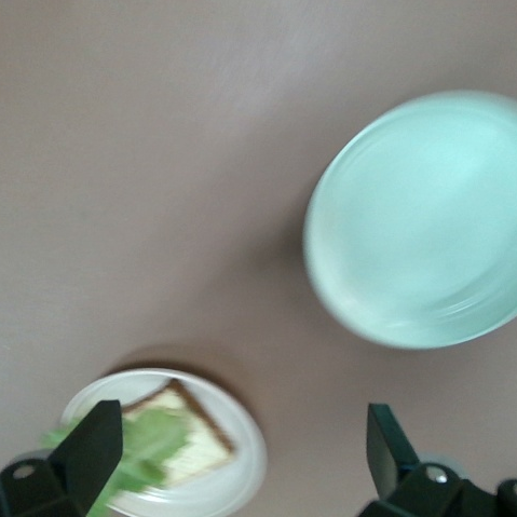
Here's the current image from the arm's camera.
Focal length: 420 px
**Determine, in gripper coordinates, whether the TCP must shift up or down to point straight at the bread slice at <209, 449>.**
Down.

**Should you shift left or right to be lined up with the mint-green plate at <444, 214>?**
Right.

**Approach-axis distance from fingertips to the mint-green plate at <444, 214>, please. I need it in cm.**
17.9 cm.

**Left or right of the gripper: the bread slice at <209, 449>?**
Left.

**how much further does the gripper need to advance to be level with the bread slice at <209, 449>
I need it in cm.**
23.9 cm.

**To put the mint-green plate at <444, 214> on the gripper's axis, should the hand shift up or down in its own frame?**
Up.

